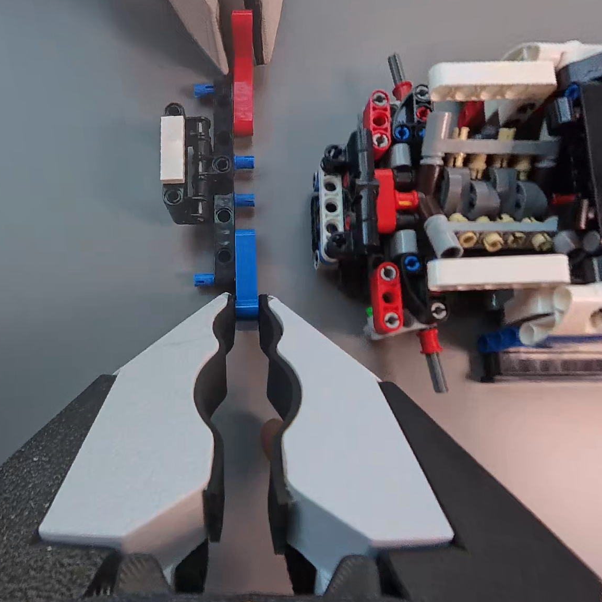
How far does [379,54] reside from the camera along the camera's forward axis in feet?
0.658

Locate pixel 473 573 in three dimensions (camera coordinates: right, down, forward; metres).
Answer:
(0.024, 0.039, 0.059)

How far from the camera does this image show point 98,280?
6.10 inches

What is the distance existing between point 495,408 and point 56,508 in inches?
6.17

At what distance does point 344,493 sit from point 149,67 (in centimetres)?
18.7

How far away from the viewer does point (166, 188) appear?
0.479 ft

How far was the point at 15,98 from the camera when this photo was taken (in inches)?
6.59

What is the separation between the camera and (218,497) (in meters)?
0.069

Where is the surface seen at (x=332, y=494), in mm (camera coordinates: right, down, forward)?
(4, 33, 68)

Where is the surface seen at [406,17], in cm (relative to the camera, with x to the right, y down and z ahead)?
(4.4, -12.4, 20.7)

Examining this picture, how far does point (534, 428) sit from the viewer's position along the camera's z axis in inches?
6.67

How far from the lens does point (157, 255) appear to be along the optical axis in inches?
6.35

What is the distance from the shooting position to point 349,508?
2.61 inches

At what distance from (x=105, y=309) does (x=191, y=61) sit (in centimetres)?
11.3

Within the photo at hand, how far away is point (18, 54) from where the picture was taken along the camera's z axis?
17.2 centimetres
